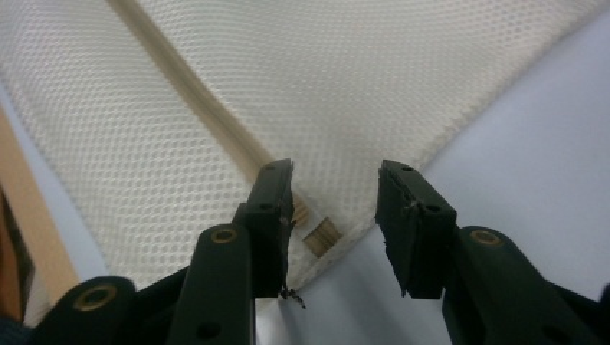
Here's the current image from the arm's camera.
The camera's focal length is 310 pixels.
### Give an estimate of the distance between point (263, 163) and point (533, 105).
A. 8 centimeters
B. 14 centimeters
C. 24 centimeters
B

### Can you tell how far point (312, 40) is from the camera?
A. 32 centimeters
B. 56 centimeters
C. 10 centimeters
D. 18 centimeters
D

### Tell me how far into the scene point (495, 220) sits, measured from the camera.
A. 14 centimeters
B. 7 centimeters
A

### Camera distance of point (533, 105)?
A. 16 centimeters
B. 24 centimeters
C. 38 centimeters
A

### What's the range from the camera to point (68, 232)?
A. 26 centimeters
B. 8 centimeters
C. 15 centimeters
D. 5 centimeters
C

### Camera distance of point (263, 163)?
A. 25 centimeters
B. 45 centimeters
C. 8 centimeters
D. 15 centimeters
D

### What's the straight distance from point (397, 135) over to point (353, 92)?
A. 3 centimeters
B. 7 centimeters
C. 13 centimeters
A

